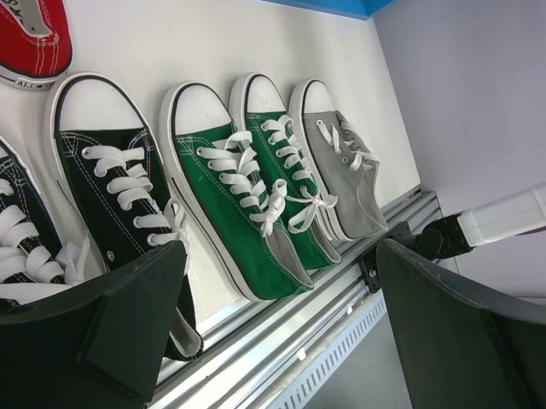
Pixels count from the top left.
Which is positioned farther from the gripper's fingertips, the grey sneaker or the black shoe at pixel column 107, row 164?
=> The grey sneaker
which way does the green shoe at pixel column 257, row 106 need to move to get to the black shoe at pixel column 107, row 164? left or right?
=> Left
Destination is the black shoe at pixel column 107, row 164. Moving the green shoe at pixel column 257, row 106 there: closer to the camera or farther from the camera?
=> Closer
